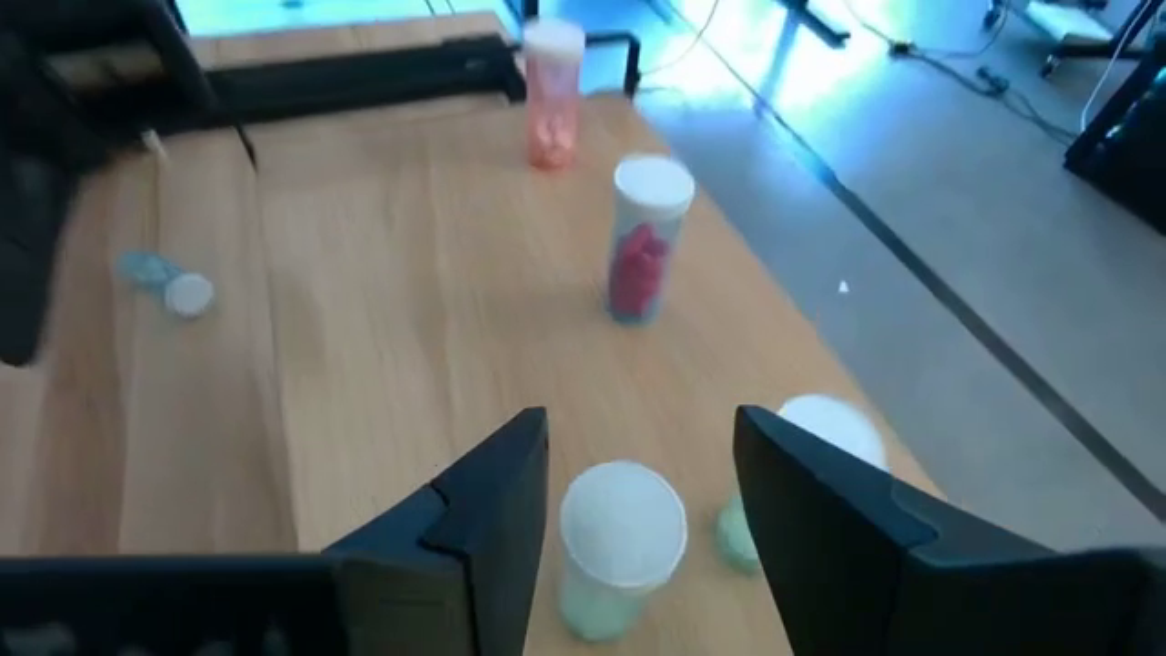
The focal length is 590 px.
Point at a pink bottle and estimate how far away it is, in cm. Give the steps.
Pixel: (551, 92)
Endpoints: (527, 94), (578, 94)
Size in the image = 578 - 527 = 51 px
Real size: about 2.3 cm
Depth = focal length * real size / size in the image = 590 * 2.3 / 51 = 26.6 cm
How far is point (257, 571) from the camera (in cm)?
3.5
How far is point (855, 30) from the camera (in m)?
2.704
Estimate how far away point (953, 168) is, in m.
2.078
